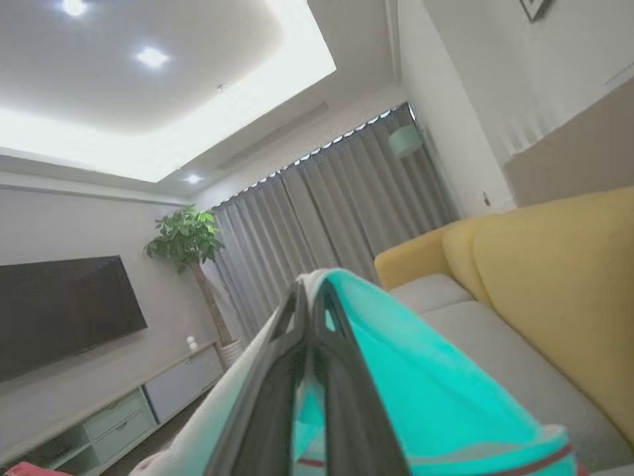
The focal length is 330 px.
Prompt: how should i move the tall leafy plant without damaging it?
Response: hold it low down by its pot and keep it upright so the trunk and leaves don't get bent.

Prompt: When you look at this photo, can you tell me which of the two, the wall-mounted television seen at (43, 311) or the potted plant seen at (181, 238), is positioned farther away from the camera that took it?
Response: The potted plant

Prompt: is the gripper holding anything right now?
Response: yes, its dark fingers seem to be pinching a soft piece of white and turquoise cloth.

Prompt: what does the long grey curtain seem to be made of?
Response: it looks like it's made of woven fabric that hangs in soft folds.

